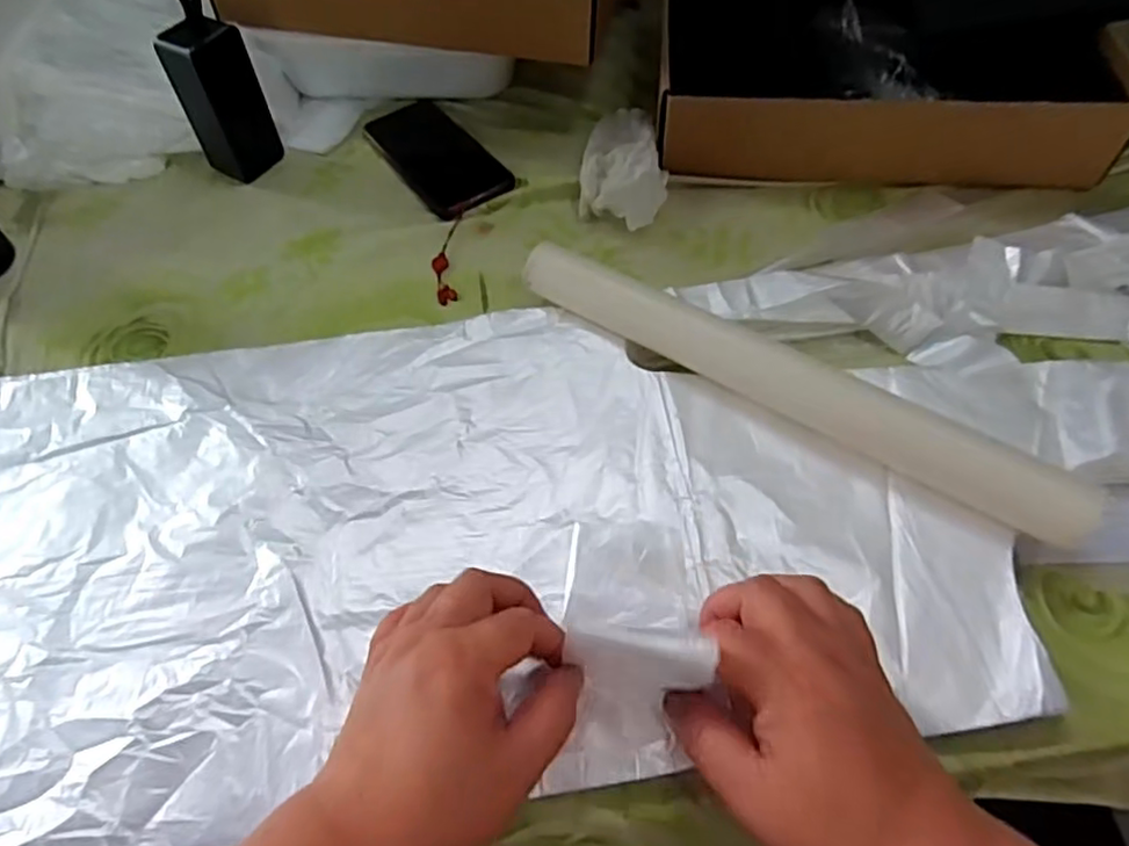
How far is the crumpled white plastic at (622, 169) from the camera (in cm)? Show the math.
Edges: (629, 108), (629, 230)
Physical span parallel to the image plane ≈ 10.6 cm
Span in pixels = 230 - 108 = 122 px
Focal length ≈ 710 px
Distance from the camera = focal length · physical span / span in pixels = 710 · 10.6 / 122 = 61.7 cm
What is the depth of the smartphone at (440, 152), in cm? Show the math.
Edges: (391, 112), (483, 203)
Physical span parallel to the image plane ≈ 12.0 cm
Span in pixels = √((483 - 391)² + (203 - 112)²) = 129 px
Distance from the camera = focal length · physical span / span in pixels = 710 · 12.0 / 129 = 66.0 cm
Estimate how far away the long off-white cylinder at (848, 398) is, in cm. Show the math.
Edges: (526, 266), (1098, 526)
Physical span parallel to the image plane ≈ 40.0 cm
Span in pixels = √((1098 - 526)² + (526 - 266)²) = 628 px
Distance from the camera = focal length · physical span / span in pixels = 710 · 40.0 / 628 = 45.2 cm
